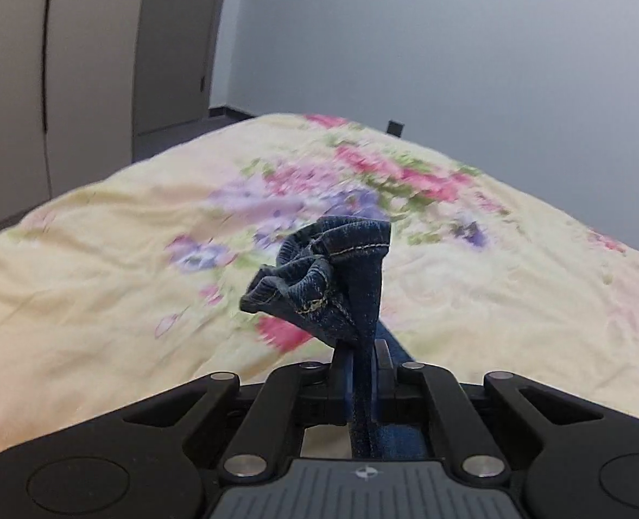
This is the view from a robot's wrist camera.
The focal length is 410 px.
far object the spot at pixel x=499, y=358 vs the spot at pixel x=392, y=81 = the spot at pixel x=392, y=81
the spot at pixel x=435, y=148 camera depth = 1.89 metres
the spot at pixel x=244, y=506 depth (from camera) = 0.05 metres
measured depth of the spot at pixel x=596, y=51 = 1.26 metres
measured distance the spot at pixel x=596, y=51 to the spot at pixel x=366, y=92 = 1.18 metres
est. distance the spot at pixel x=244, y=506 to the spot at pixel x=435, y=148 = 2.02 metres
the spot at pixel x=614, y=293 observed depth = 0.51 metres
the spot at pixel x=366, y=92 camera depth = 2.00 metres
